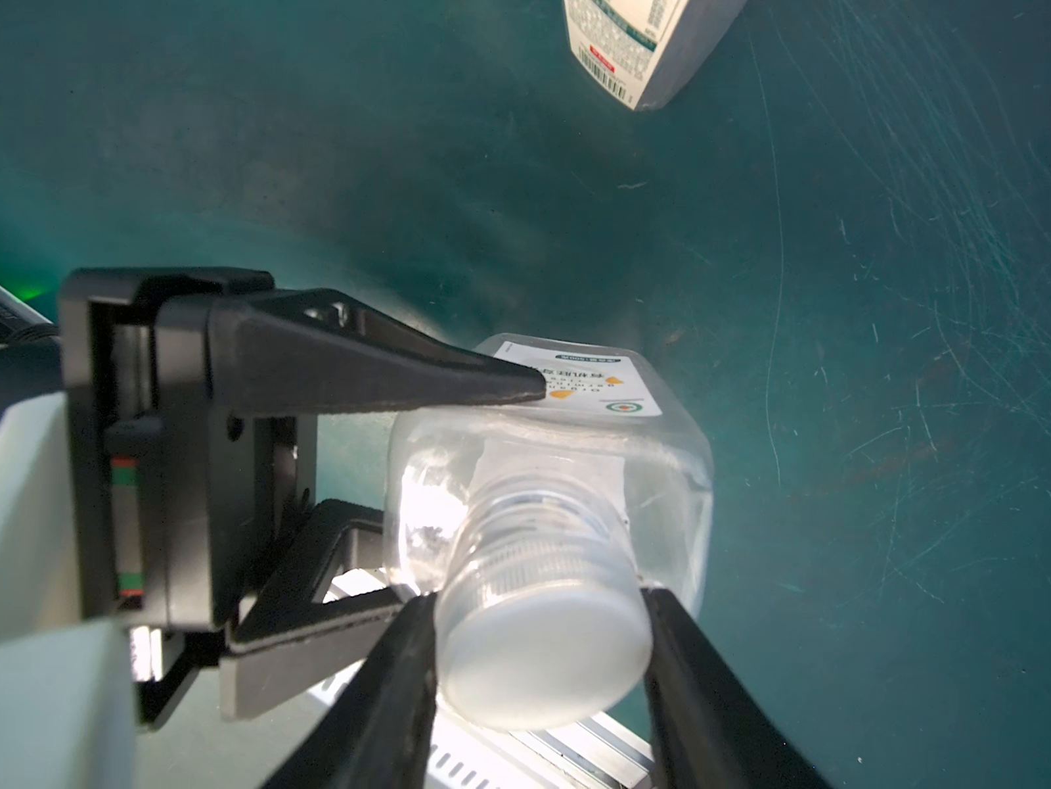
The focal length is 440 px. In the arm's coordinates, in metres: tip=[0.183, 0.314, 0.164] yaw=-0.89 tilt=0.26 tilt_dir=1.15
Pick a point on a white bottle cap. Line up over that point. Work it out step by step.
White bottle cap: pixel (544, 628)
Where the gripper would land: (532, 621)
Error right in the image ≈ 0.004 m
Error up in the image ≈ 0.012 m
Image right, in the arm's axes = (cos(yaw), sin(yaw)) = (cos(-0.89), sin(-0.89)) = (0.629, -0.777)
Image up, in the arm's axes = (-sin(yaw), cos(yaw)) = (0.777, 0.629)
Move = error right × image right + error up × image up = 0.004 × (0.629, -0.777) + 0.012 × (0.777, 0.629) = (0.012, 0.004) m
New position = tip + move = (0.183, 0.314) + (0.012, 0.004) = (0.195, 0.318) m
Length of the move = √(0.012² + 0.004²) = 0.013 m
Lined up before the move (within 0.02 m)? 0.013 < 0.02, so yes
